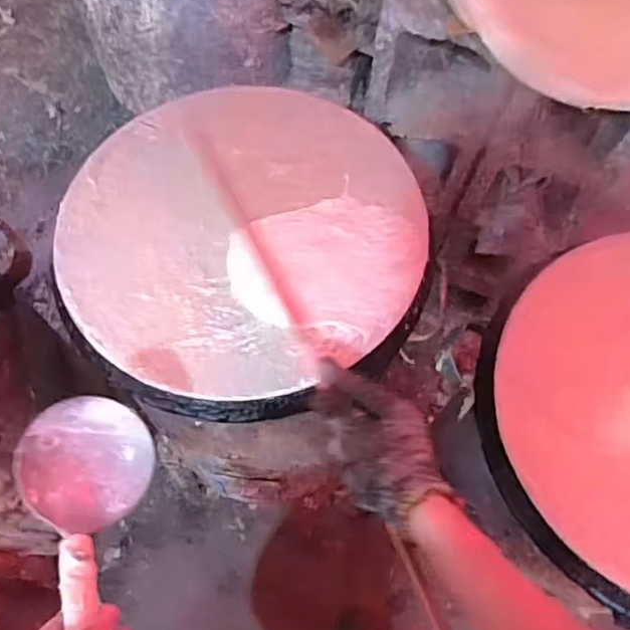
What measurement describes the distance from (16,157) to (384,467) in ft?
3.826

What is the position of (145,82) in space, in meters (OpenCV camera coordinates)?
(-0.271, -0.359, 0.998)

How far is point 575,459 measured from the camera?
54.8 centimetres

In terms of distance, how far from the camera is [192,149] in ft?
2.160

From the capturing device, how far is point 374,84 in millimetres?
974

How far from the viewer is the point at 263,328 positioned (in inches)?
22.53

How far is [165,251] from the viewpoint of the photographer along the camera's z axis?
607 mm

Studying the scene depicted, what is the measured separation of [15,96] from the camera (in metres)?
1.194

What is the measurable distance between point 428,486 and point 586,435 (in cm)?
22.0

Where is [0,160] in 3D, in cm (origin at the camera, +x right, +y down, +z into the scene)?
(-64.3, -30.9, 125.1)

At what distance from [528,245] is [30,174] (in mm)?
1021

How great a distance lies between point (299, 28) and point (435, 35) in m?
0.240

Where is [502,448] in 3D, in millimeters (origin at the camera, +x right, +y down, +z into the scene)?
(171, 124, 553)

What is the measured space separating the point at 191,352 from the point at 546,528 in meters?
0.355

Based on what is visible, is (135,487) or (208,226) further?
(208,226)

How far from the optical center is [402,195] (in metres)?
0.649

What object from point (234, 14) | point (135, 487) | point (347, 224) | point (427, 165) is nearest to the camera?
point (135, 487)

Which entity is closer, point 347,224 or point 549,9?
point 347,224

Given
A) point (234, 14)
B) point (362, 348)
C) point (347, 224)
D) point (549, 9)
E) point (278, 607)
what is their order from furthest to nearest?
point (278, 607) → point (234, 14) → point (549, 9) → point (347, 224) → point (362, 348)

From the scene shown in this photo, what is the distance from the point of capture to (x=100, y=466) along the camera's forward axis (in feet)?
1.448

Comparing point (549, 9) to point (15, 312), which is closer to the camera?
point (15, 312)

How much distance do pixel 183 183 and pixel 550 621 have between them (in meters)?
0.514

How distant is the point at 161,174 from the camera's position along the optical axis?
0.653 m
